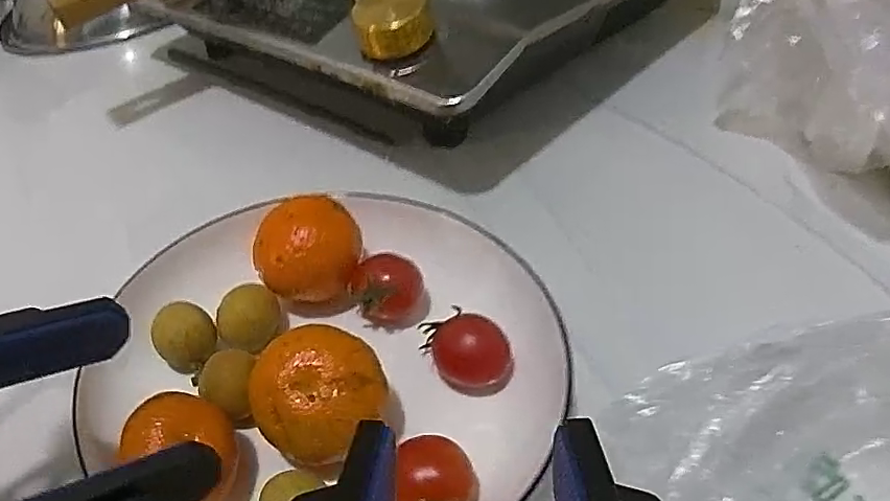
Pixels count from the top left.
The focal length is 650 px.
Q1. Would the tomato at [468, 345] lead if the pot lid and the tomato at [468, 345] got reeled in toward the camera together?
A. no
B. yes
A1. B

Q2. Slicing the image top to bottom at a point between the pot lid and the tomato at [468, 345], would the pot lid be in the right or left half?
A. right
B. left
A2. B

Q3. If you stood in front of the camera facing into its lens, which hand would be on the side of the pot lid: right or left?
A. left
B. right
A3. B

Q4. If a lamp at the camera lit two equally pale objects, which would get less light, the pot lid or the tomato at [468, 345]?
A. the pot lid
B. the tomato
A4. A

